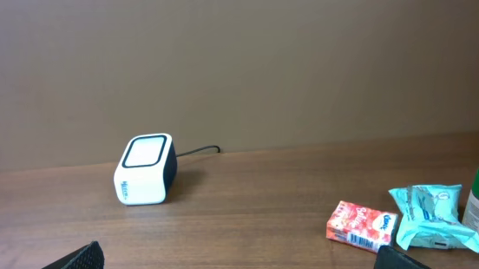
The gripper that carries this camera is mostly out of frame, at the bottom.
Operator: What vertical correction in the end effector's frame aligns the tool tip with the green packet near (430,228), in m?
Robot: down by 0.128 meters
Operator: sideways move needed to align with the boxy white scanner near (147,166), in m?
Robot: left by 0.158 meters
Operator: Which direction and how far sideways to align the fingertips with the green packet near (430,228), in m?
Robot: right by 0.209 meters
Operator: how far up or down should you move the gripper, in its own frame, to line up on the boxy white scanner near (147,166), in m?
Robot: down by 0.147 meters
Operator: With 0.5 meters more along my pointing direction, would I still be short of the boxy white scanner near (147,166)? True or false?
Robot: false
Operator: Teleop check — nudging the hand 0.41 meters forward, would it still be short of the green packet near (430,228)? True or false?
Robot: false
